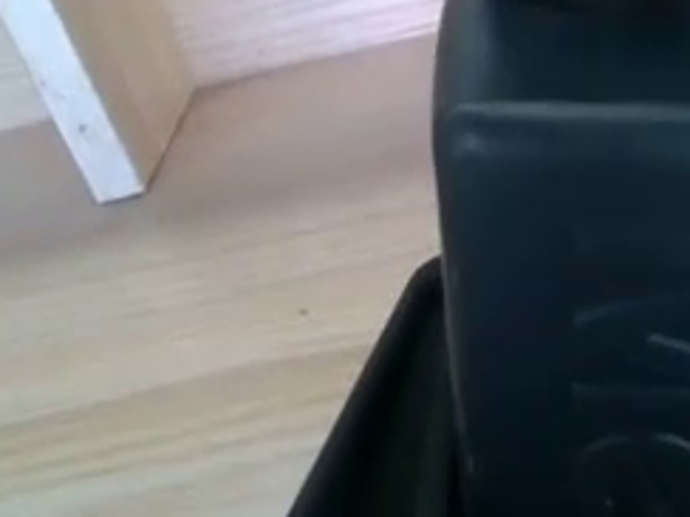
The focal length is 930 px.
The point at 227,470: less than 9.9 cm from camera? (Y/N)
Answer: N
Camera-to-point at 154,289 range?
Answer: It's 29.5 cm away.
From where this photo was taken, how far away is the point at 100,168?
Answer: About 35.4 cm.
